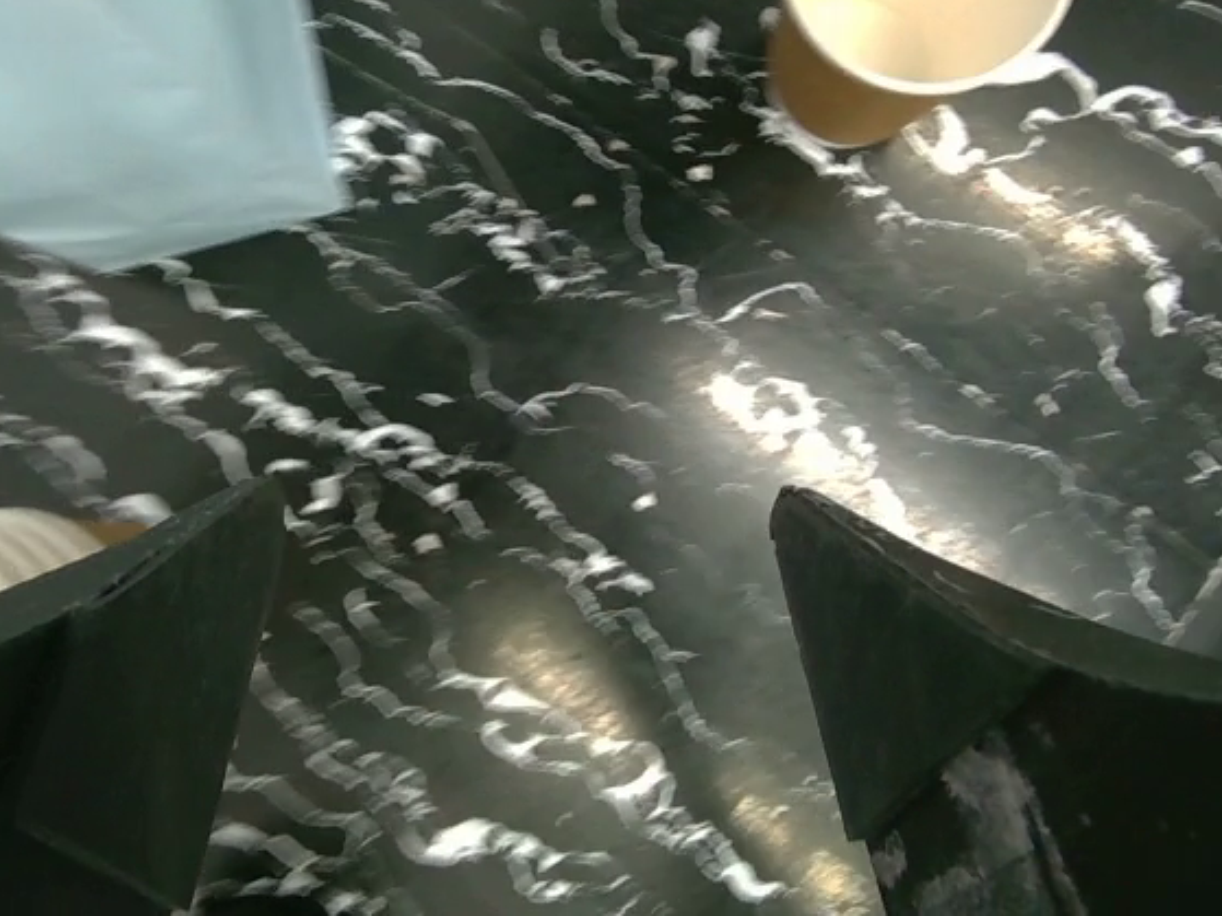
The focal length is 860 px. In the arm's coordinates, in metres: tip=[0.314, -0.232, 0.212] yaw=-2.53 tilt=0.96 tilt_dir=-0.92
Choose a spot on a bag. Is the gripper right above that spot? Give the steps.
Bag: pixel (79, 57)
Going straight down, the gripper lands at: (566, 494)
Gap right in the image ≈ -0.112 m
Gap up in the image ≈ 0.104 m
Image right, in the arm's axes = (cos(yaw), sin(yaw)) = (cos(-2.53), sin(-2.53)) = (-0.819, -0.574)
Image up, in the arm's axes = (-sin(yaw), cos(yaw)) = (0.574, -0.819)
Move = gap right × image right + gap up × image up = -0.112 × (-0.819, -0.574) + 0.104 × (0.574, -0.819) = (0.151, -0.021) m
Goal = tip + move = (0.314, -0.232) + (0.151, -0.021) = (0.465, -0.253) m
Distance to move = √(0.151² + (-0.021)²) = 0.152 m
Lined up (within 0.02 m)? 0.152 ≥ 0.02, so no
